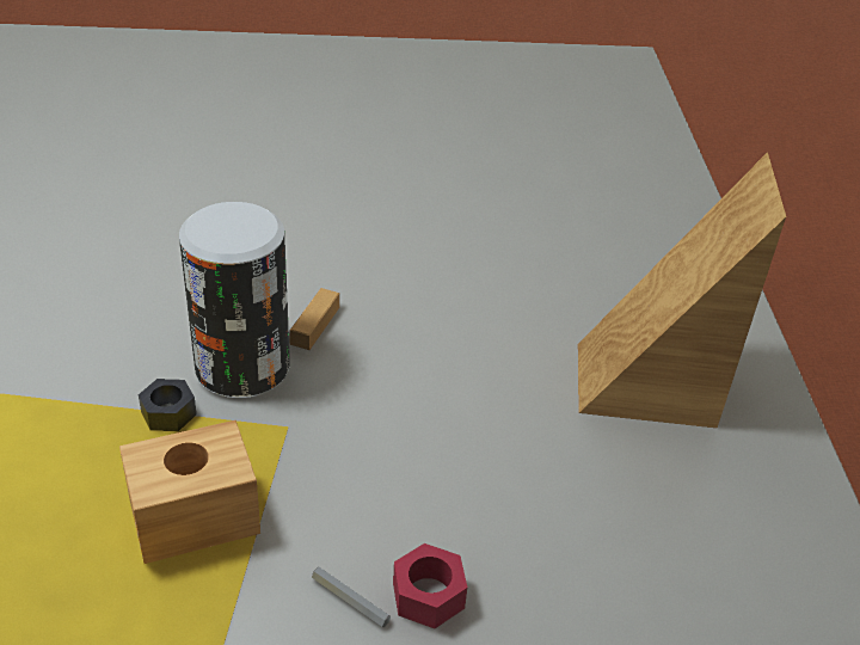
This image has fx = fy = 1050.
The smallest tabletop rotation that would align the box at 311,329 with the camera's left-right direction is 70°.
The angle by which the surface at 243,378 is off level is 90°.
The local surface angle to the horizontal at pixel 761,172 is 61°.
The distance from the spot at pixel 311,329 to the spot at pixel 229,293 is 0.11 m.
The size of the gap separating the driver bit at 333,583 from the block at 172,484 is 0.05 m.
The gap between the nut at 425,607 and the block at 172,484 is 0.09 m.
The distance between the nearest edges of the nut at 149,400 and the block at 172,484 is 0.05 m.
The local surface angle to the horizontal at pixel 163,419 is 90°.
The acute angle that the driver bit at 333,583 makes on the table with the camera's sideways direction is 37°.
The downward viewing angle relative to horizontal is 40°.
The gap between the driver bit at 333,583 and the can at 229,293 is 0.15 m.
